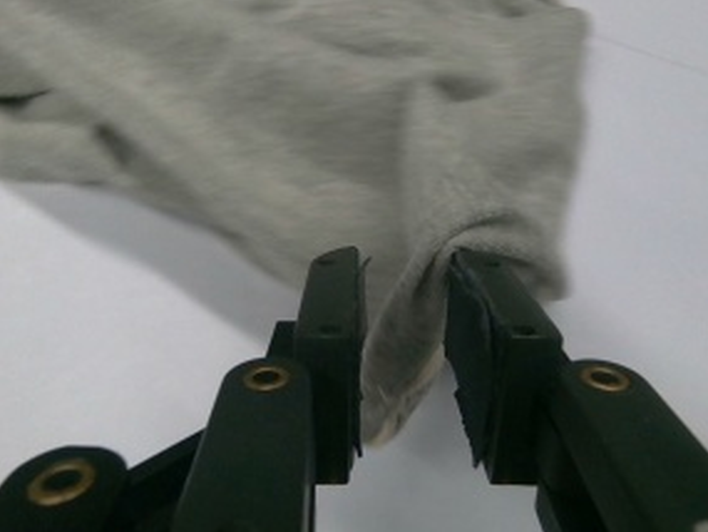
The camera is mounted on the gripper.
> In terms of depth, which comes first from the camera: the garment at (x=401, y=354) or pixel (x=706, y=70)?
garment at (x=401, y=354)
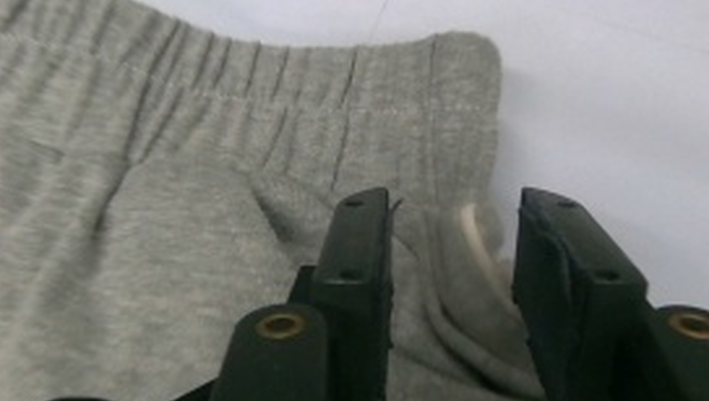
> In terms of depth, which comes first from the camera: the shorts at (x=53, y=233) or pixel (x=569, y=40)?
shorts at (x=53, y=233)
